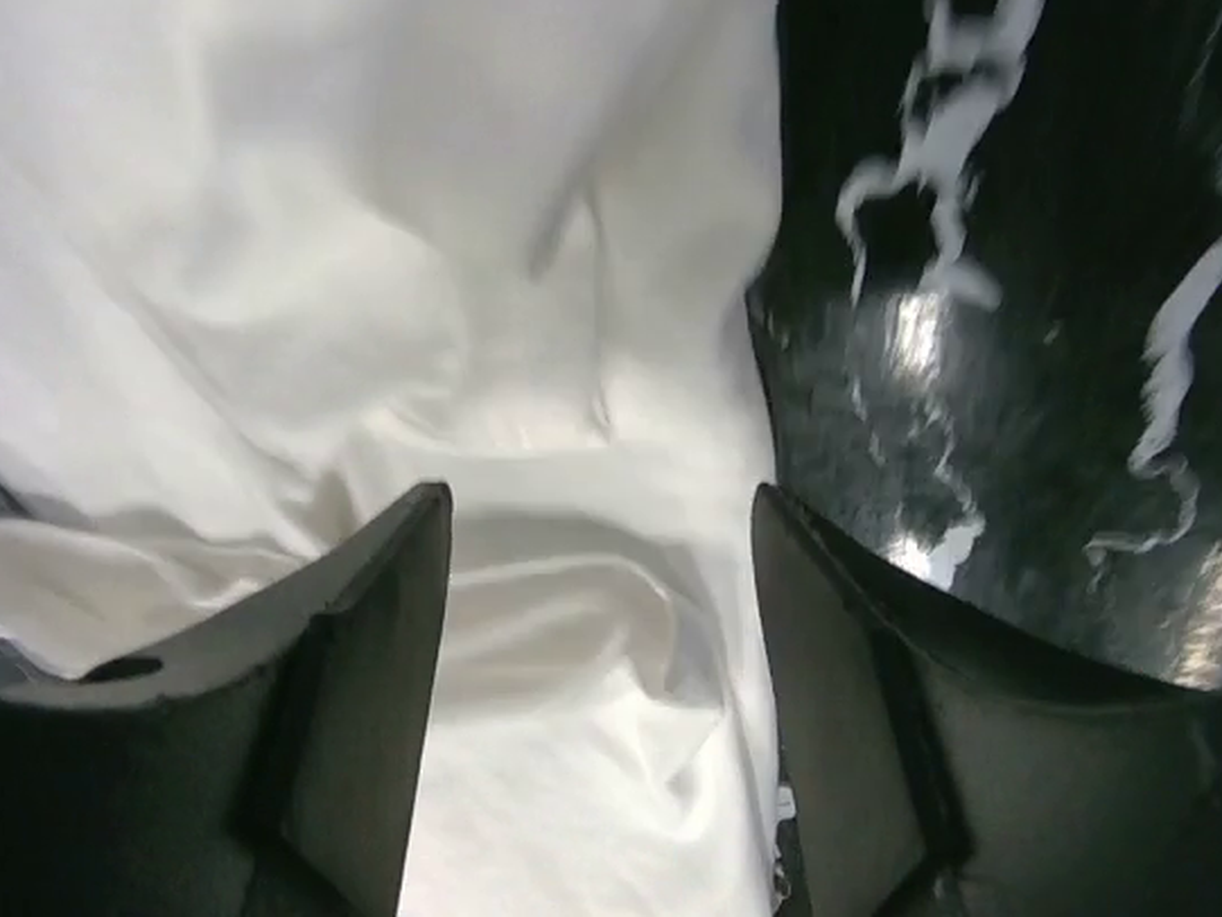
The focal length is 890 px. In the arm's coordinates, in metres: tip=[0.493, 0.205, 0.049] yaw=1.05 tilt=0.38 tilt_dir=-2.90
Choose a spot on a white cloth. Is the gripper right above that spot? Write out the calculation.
White cloth: at (326, 170)
Spot straight below the gripper: (651, 374)
Gap right in the picture: about -0.067 m
Gap up in the picture: about 0.038 m
Picture right, in the arm's axes = (cos(yaw), sin(yaw)) = (cos(1.05), sin(1.05)) = (0.498, 0.867)
Picture up, in the arm's axes = (-sin(yaw), cos(yaw)) = (-0.867, 0.498)
Move = gap right * picture right + gap up * picture up = -0.067 * (0.498, 0.867) + 0.038 * (-0.867, 0.498) = (-0.066, -0.039) m
New position = tip + move = (0.493, 0.205) + (-0.066, -0.039) = (0.427, 0.166) m
Distance to move = sqrt((-0.066)^2 + (-0.039)^2) = 0.077 m
Lined up (within 0.02 m)? 0.077 >= 0.02, so no
